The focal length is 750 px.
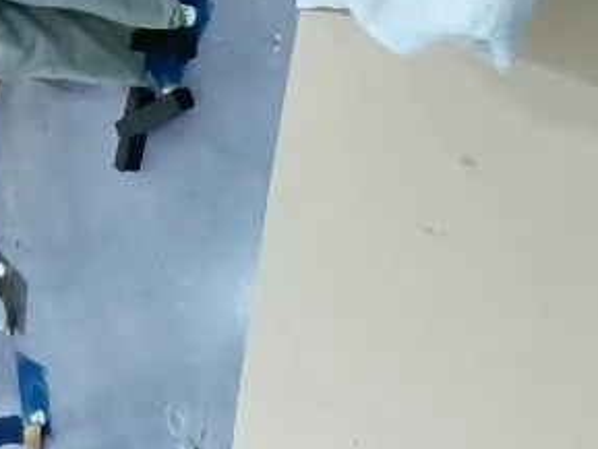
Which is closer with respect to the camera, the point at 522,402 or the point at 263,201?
the point at 522,402

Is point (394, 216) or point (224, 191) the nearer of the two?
point (394, 216)

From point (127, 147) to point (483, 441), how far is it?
201.0 cm

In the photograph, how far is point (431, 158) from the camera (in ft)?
1.664

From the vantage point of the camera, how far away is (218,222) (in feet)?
6.969

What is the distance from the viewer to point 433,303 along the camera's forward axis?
0.514m

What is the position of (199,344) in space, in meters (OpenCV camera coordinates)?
(-0.304, 0.360, 2.232)

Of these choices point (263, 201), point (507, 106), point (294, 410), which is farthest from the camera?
point (263, 201)

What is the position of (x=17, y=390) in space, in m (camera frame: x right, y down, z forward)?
(-1.370, 0.783, 3.388)

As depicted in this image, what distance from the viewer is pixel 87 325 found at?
9.070 ft

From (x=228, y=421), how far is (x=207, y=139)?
2.706ft

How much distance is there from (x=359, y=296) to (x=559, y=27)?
25.1 centimetres

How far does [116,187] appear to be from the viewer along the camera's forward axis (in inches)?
99.47

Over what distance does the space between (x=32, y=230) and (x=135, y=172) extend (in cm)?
91.1

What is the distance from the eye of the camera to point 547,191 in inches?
17.48

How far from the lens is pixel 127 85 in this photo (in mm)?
2445

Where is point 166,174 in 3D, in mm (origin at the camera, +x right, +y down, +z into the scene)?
(-412, -153, 2295)

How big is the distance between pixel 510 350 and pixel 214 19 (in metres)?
1.797

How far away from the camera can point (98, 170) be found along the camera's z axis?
103.02 inches

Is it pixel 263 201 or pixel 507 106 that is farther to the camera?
pixel 263 201

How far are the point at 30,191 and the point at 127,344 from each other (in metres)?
0.932

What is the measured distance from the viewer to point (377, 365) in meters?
0.557

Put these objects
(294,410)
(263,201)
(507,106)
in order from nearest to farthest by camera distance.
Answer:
(507,106)
(294,410)
(263,201)
